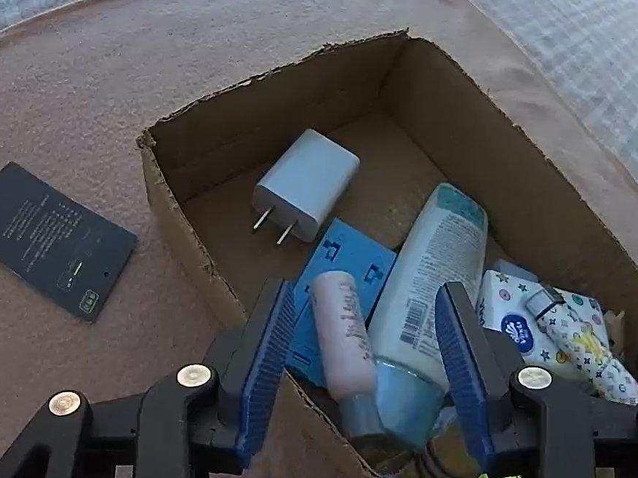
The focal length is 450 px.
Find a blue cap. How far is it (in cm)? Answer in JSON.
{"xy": [409, 404], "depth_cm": 16.5}
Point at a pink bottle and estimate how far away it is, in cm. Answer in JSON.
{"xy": [340, 331], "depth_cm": 17.4}
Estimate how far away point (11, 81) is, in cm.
21.1
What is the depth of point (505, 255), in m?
0.262
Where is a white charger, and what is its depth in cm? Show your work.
Location: (305, 185)
Edge pixels: (278, 227), (329, 139)
Apparent size = sqrt((329 - 278)^2 + (227 - 139)^2) = 102 px
Actual size ≈ 5.2 cm
Depth = focal length * actual size / apparent size = 450 * 5.2 / 102 = 22.9 cm
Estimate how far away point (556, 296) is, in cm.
20.3
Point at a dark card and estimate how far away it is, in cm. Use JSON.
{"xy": [46, 240], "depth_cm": 17.7}
